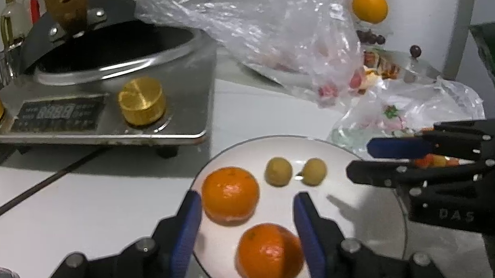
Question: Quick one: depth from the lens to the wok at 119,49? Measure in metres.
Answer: 0.274 metres.

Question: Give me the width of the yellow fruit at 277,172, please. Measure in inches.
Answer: 1.0 inches.

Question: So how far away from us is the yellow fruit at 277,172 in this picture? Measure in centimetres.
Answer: 21.8 centimetres.

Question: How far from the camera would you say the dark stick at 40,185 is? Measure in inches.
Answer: 8.0 inches.

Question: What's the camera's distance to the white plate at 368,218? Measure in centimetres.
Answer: 19.2 centimetres.

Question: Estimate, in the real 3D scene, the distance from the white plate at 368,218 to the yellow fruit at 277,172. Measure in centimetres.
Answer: 9.4 centimetres.

